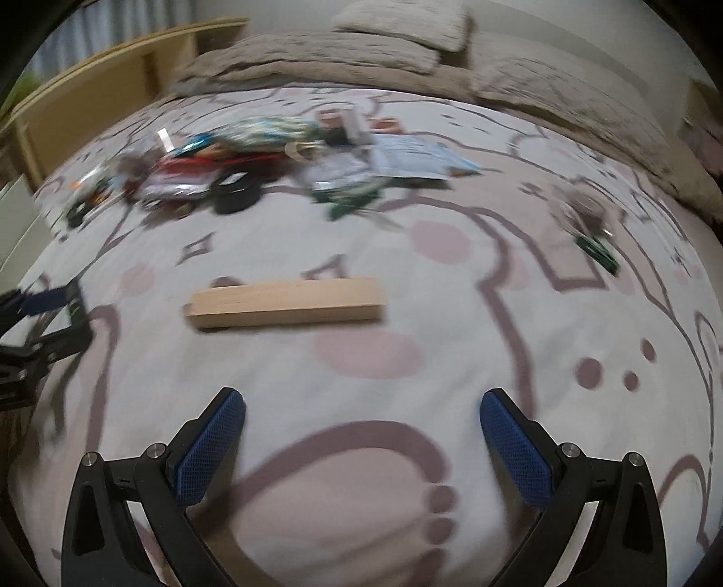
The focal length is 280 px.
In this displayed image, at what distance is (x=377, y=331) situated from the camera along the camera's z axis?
0.132 meters

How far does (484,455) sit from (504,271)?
0.380 feet

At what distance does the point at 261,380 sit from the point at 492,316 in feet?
0.394

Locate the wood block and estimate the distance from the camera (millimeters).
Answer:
[287,301], 127 millimeters

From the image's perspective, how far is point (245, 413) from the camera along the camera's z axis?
0.104 m

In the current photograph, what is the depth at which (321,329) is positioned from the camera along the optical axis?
0.131m

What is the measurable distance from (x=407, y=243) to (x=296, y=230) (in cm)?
7.4

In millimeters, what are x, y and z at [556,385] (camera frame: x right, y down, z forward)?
(97, 38, 113)

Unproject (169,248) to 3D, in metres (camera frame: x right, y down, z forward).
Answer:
(-0.146, -0.047, 0.169)

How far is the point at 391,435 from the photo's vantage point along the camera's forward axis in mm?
102

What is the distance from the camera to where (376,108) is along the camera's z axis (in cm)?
37.6

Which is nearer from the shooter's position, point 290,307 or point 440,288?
point 290,307

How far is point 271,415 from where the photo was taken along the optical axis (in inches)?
4.12

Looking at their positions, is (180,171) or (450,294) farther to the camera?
(180,171)

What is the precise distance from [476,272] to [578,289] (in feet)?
0.277

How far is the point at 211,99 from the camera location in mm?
504

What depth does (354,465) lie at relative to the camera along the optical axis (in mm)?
94
